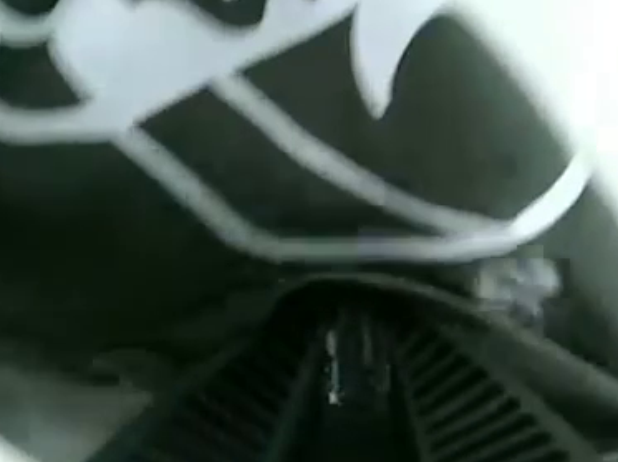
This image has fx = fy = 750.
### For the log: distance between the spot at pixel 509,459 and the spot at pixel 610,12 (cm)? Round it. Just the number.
9

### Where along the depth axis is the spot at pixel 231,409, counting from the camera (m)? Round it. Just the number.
0.10

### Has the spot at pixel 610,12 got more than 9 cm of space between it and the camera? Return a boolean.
True

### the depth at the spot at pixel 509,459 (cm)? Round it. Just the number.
9

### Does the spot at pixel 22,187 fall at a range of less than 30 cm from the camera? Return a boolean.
True

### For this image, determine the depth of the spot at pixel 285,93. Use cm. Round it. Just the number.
14

